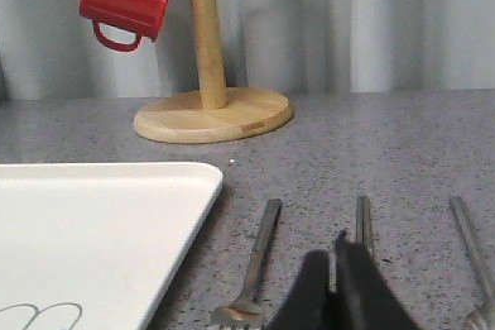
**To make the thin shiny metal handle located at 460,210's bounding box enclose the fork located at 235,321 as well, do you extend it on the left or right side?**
Left.

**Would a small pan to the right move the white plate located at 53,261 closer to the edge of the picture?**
Yes.

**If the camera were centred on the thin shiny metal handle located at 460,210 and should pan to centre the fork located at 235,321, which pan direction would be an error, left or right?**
Right.

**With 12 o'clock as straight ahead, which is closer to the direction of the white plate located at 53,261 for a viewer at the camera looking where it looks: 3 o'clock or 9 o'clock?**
9 o'clock.

